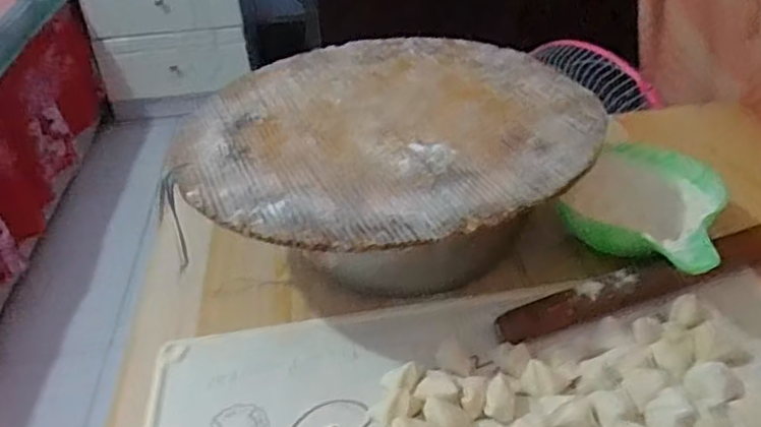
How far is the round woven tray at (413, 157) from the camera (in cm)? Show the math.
Endpoints: (167, 168), (607, 116)
Physical size ≈ 38.9 cm
Size in pixels = √((607 - 167)² + (168 - 116)²) = 443 px
Focal length ≈ 670 px
Depth = focal length · physical size / size in pixels = 670 · 38.9 / 443 = 58.8 cm
